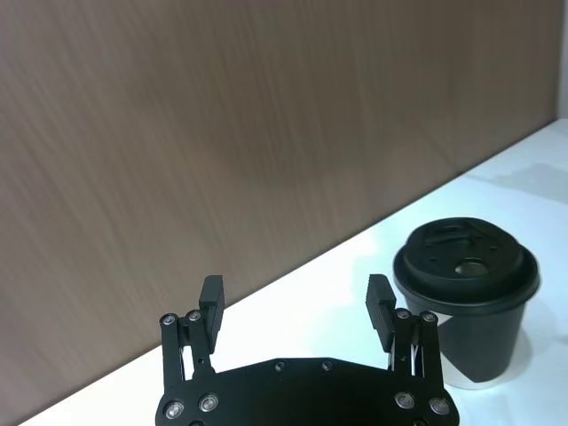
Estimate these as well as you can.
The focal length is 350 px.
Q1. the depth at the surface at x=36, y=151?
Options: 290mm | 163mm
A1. 290mm

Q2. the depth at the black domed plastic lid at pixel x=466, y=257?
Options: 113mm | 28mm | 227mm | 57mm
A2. 227mm

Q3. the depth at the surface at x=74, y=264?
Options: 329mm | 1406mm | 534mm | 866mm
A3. 329mm

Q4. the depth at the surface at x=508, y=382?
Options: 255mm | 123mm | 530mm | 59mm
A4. 255mm

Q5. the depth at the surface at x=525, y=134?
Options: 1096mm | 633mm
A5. 633mm

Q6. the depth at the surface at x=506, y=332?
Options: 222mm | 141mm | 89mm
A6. 222mm

